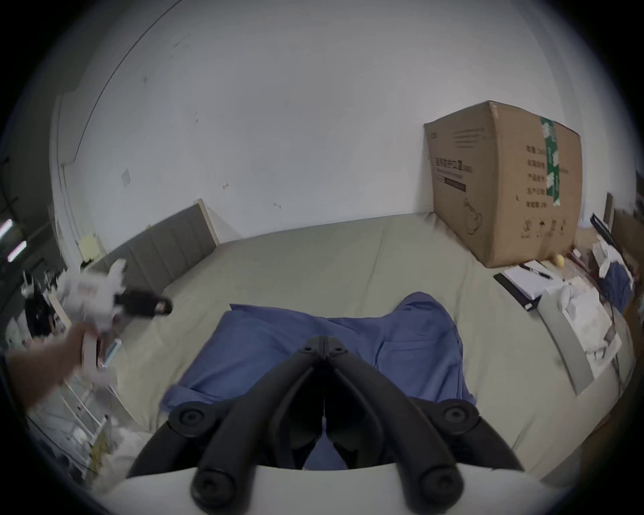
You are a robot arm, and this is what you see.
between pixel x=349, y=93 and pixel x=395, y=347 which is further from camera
pixel x=349, y=93

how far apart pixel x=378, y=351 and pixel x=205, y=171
142.4cm

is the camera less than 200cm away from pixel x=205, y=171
yep

